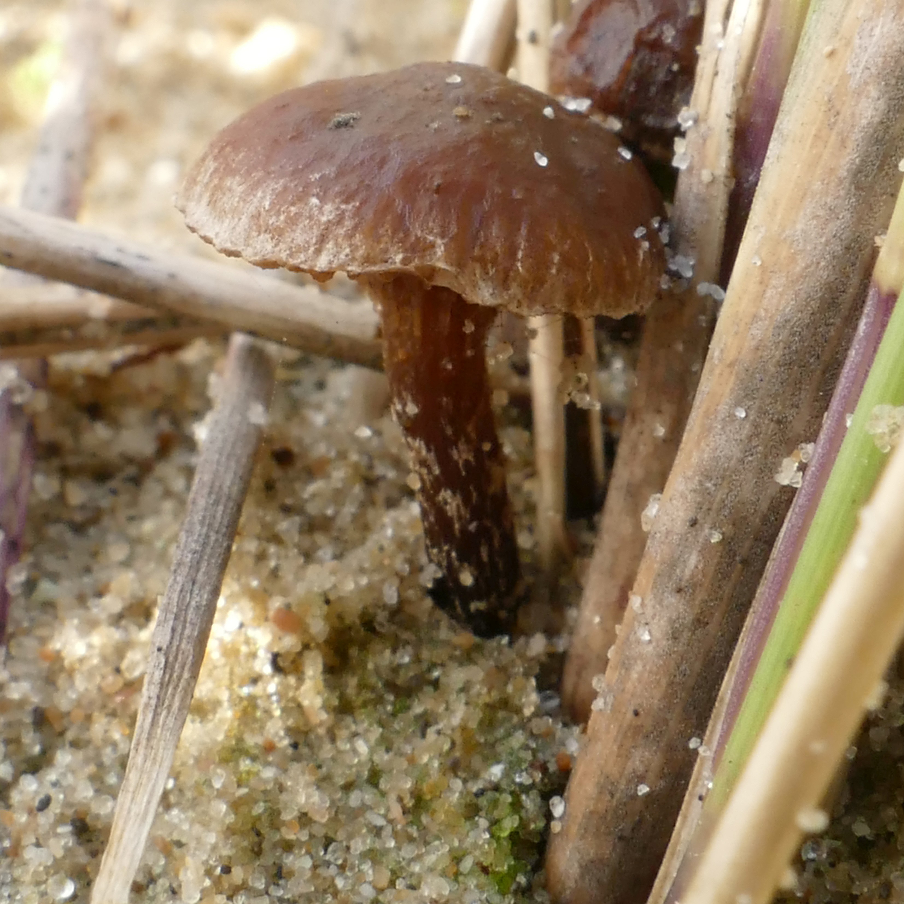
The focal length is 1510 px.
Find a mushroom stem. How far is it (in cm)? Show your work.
Position in the image: (452, 444)
Edges: (412, 277), (492, 633)
Size in the image = sqrt((492 - 412)^2 + (633 - 277)^2) = 365 px
Real size ≈ 1.6 cm
Distance from the camera = focal length * real size / size in the image = 1510 * 1.6 / 365 = 6.6 cm
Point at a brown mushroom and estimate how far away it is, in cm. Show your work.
Position in the image: (442, 258)
Edges: (374, 79), (509, 625)
Size in the image = sqrt((509 - 374)^2 + (625 - 79)^2) = 562 px
Real size ≈ 2.1 cm
Distance from the camera = focal length * real size / size in the image = 1510 * 2.1 / 562 = 5.6 cm
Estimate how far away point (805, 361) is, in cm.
5.4
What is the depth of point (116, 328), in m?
0.075
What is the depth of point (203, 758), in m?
0.063
